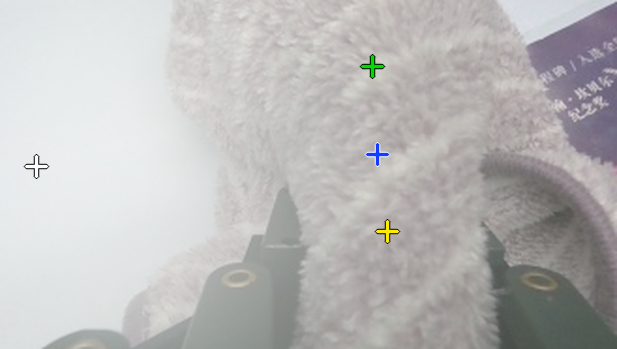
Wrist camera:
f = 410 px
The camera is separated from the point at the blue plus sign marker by 69 mm.
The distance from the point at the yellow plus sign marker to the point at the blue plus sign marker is 14 mm.
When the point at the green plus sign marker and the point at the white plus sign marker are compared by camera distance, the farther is the point at the white plus sign marker.
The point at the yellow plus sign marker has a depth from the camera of 62 mm.
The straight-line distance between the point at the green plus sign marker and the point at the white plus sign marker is 133 mm.
